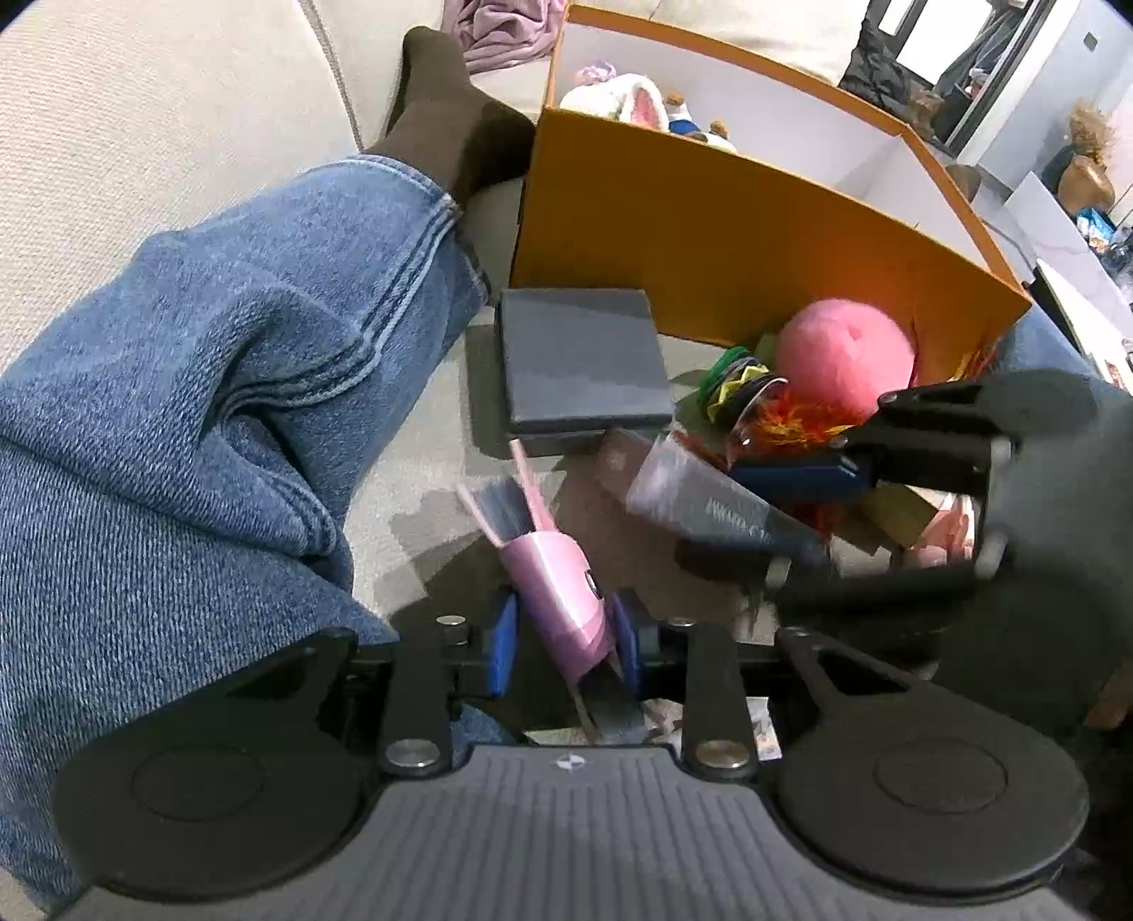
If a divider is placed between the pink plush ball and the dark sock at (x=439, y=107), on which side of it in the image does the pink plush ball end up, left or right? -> right
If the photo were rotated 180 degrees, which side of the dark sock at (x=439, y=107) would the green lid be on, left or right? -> left
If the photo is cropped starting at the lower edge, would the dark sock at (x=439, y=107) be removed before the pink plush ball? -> no
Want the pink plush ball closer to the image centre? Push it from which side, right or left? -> right
